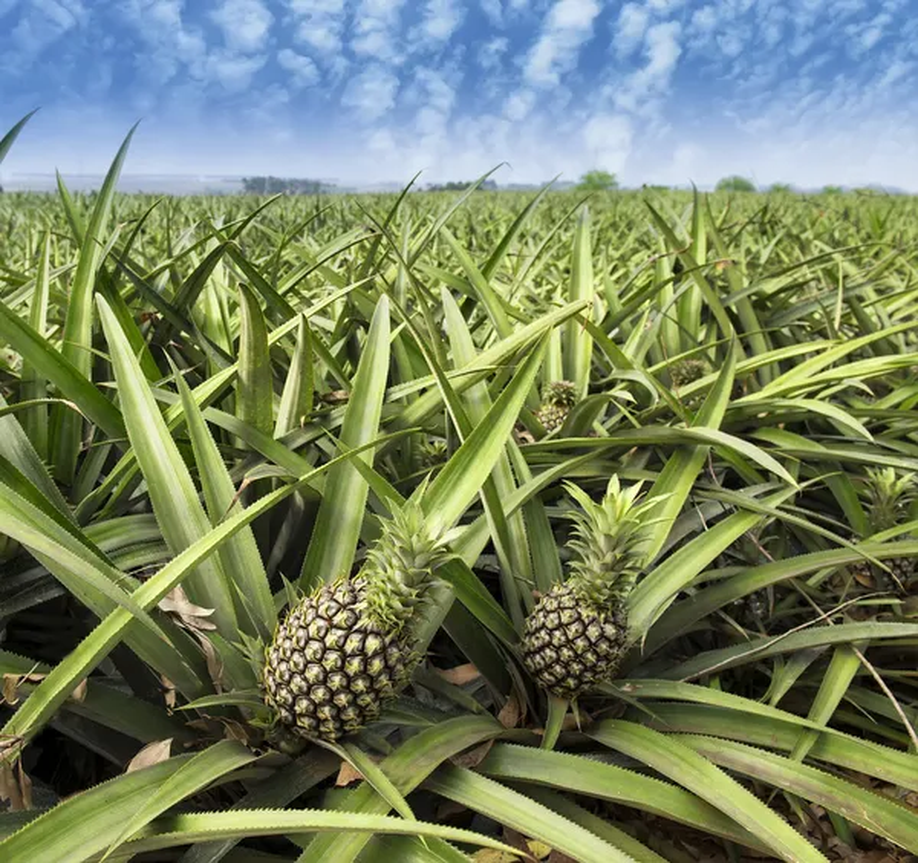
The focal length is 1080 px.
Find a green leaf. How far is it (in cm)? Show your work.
Position in the image: (83, 315)
Edges: (58, 478), (135, 126)
Apparent size = √((135 − 58)² + (478 − 126)²) = 360 px
Actual size ≈ 53.4 cm
Depth = focal length × actual size ÷ apparent size = 1080 × 53.4 ÷ 360 = 160.2 cm
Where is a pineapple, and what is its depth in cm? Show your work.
Position in the image: (352, 637)
Edges: (291, 729), (423, 524)
Apparent size = √((423 − 291)² + (729 − 524)²) = 244 px
Actual size ≈ 24.3 cm
Depth = focal length × actual size ÷ apparent size = 1080 × 24.3 ÷ 244 = 107.6 cm
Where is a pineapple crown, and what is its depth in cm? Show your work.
Position in the image: (609, 542)
Edges: (597, 605), (617, 476)
Apparent size = √((617 − 597)² + (605 − 476)²) = 131 px
Actual size ≈ 14.0 cm
Depth = focal length × actual size ÷ apparent size = 1080 × 14.0 ÷ 131 = 115.4 cm
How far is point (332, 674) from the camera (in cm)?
107.0
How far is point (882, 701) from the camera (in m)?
1.455
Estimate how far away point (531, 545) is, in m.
1.424
